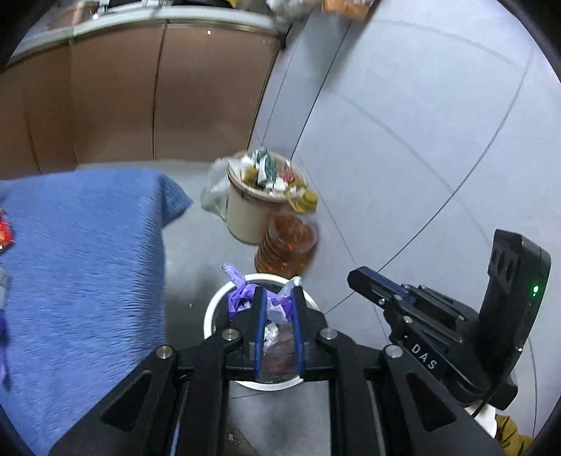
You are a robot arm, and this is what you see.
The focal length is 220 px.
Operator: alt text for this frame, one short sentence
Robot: A black gripper holds a crumpled purple item over a round bin on a grey floor.
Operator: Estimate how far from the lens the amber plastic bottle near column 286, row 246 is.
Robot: 24.1 inches
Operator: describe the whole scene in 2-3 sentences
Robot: A wrist-camera view looks down past a black gripper at a grey floor, with a round white-rimmed bin below the crumpled purple item it holds. Behind that are a brownish see-through container and a beige bin full of rubbish, next to a pale panelled wall. A blue-covered surface runs along the left, with brown cabinet fronts at the back.
